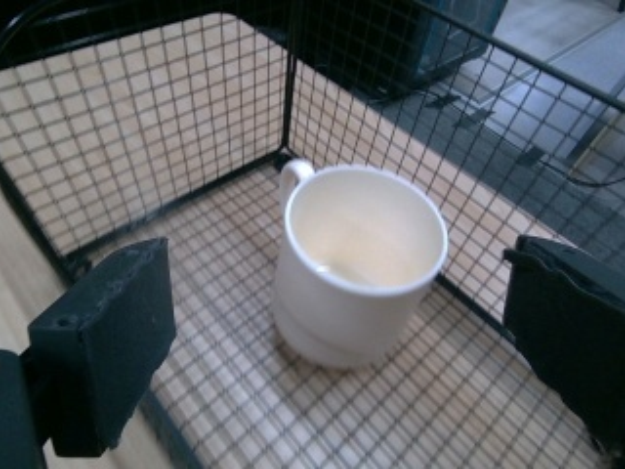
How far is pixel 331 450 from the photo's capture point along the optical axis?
0.23 meters

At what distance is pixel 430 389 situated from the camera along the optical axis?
0.26 metres

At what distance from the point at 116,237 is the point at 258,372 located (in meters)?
0.14

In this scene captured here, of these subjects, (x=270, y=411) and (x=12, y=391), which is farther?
(x=270, y=411)

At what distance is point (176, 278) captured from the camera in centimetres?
29.0

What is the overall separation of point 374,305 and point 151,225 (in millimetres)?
195

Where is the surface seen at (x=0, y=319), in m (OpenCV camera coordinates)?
(-0.193, 0.053, 0.257)

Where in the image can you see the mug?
(356, 274)

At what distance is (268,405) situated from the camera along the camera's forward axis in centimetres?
24.3

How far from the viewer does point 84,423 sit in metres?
0.06

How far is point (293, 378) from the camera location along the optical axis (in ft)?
0.83

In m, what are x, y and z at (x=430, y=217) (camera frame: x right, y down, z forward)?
(0.062, -0.009, 0.226)

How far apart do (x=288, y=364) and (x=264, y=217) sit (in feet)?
0.39

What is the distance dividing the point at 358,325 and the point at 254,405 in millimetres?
85

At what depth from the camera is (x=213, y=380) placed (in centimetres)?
24.8

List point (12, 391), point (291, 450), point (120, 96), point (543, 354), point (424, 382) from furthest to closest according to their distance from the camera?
point (120, 96)
point (424, 382)
point (291, 450)
point (543, 354)
point (12, 391)

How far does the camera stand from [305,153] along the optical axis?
1.267 feet

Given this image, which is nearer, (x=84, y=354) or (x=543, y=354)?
(x=84, y=354)
